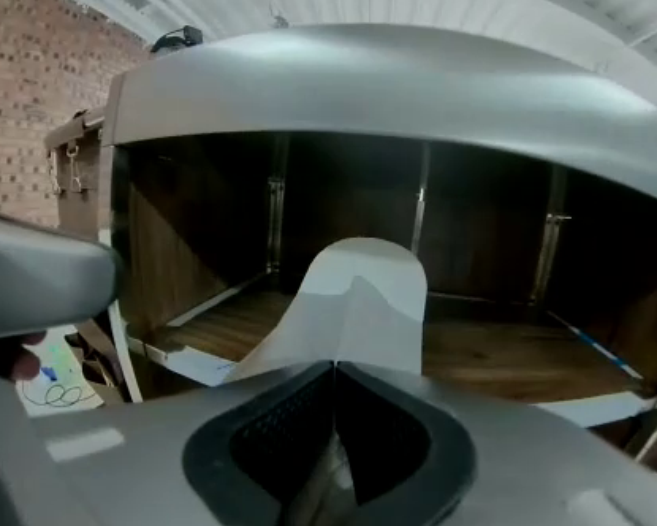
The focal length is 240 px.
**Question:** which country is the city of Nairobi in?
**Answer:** Nairobi is in Kenya.

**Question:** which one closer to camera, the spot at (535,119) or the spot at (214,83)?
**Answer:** spot at (535,119)

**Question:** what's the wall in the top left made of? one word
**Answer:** Brick

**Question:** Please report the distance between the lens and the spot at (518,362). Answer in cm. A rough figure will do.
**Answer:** 27

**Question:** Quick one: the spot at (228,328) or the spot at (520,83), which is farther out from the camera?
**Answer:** spot at (228,328)

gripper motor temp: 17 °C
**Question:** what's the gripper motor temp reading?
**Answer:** 17 °C

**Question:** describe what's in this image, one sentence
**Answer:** A wide-angle wrist view shows a gripper in front of an open, dark wood-lined compartment with a curved silver-grey edge above it, in a room with a white ceiling.

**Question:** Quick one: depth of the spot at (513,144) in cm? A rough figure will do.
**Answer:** 11

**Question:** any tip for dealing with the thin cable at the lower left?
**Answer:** Lift it gently and keep it clear of the gripper so it doesn't snag.

